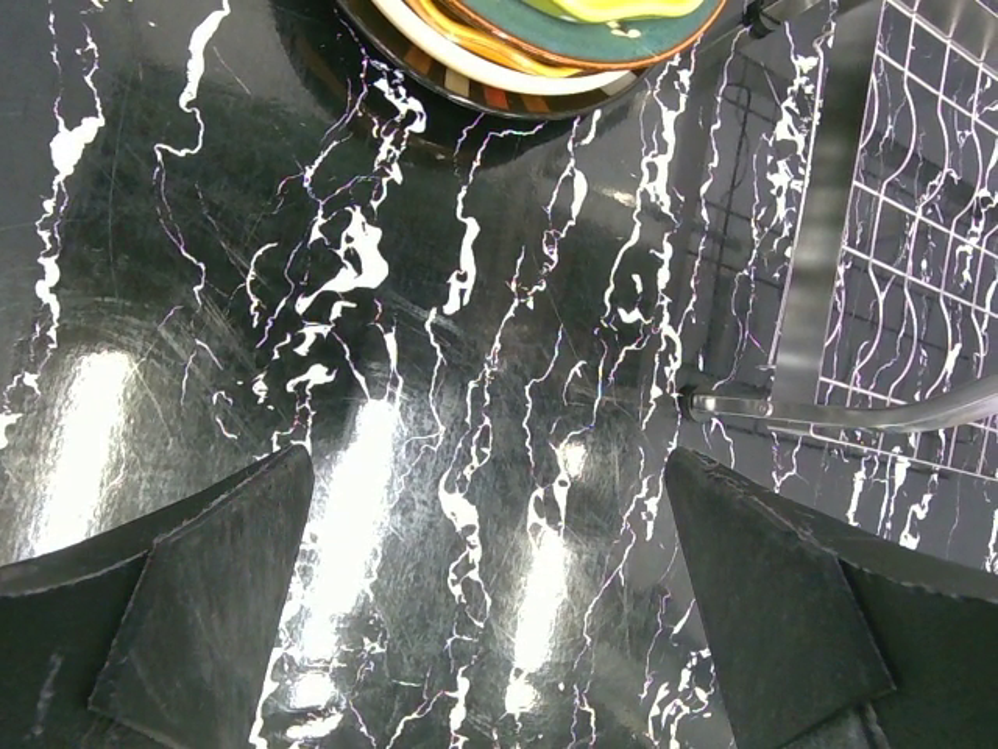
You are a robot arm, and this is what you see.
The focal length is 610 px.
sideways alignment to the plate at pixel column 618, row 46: 51 mm right
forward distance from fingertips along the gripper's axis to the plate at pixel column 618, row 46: 195 mm
